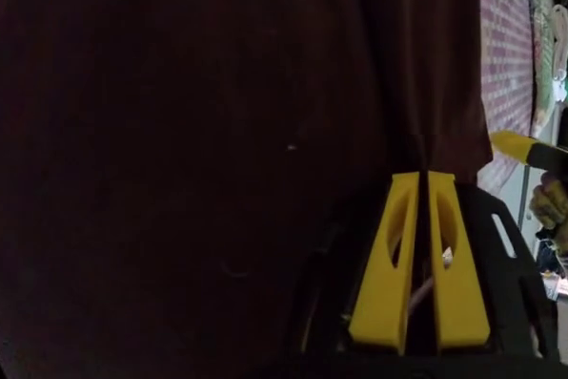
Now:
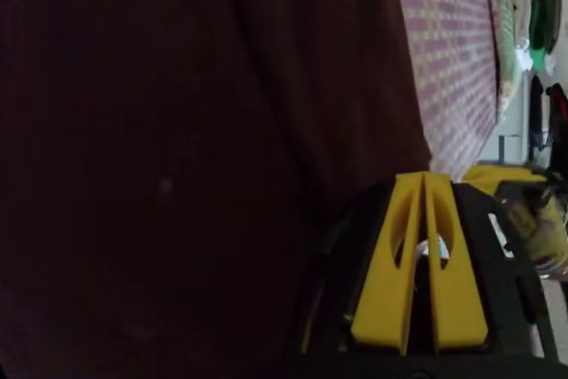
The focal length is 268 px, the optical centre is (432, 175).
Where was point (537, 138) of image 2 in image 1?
hidden
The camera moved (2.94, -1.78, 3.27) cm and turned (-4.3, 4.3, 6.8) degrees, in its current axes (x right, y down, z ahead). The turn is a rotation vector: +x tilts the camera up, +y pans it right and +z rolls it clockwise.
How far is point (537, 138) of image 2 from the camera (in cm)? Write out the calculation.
Match in image 1: hidden, so can't triangulate
Estimated depth: about 181.5 cm
